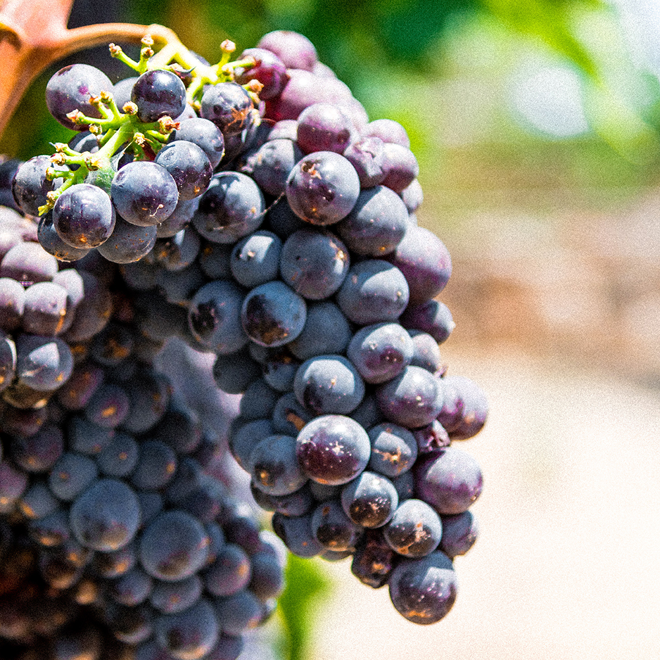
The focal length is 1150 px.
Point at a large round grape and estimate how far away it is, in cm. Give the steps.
Position in the image: (323, 188)
Opposite edges: (299, 217), (345, 158)
Size in the image = √((345 - 299)² + (217 - 158)²) = 75 px
Physical size ≈ 1.6 cm
Distance = focal length · physical size / size in the image = 1150 · 1.6 / 75 = 24.5 cm
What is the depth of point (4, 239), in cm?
25.7
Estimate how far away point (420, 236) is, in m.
0.26
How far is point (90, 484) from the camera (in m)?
0.29
